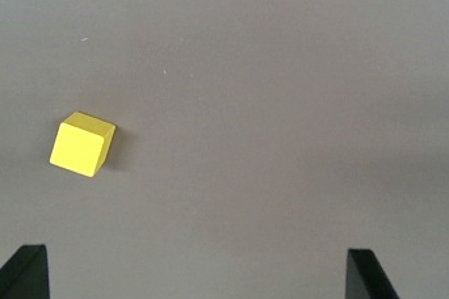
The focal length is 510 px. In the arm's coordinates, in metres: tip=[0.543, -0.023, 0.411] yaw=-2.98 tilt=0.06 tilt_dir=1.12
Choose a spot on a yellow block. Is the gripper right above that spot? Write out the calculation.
Yellow block: pixel (84, 137)
Where the gripper would land: (235, 68)
Error right in the picture ≈ -0.159 m
Error up in the picture ≈ -0.064 m
Picture right, in the arm's axes = (cos(yaw), sin(yaw)) = (cos(-2.98), sin(-2.98)) = (-0.987, -0.161)
Picture up, in the arm's axes = (-sin(yaw), cos(yaw)) = (0.161, -0.987)
Move = error right × picture right + error up × picture up = -0.159 × (-0.987, -0.161) + (-0.064) × (0.161, -0.987) = (0.147, 0.089) m
Goal = tip + move = (0.543, -0.023) + (0.147, 0.089) = (0.690, 0.066) m
Length of the move = √(0.147² + 0.089²) = 0.172 m
Lined up (within 0.02 m)? 0.172 ≥ 0.02, so no
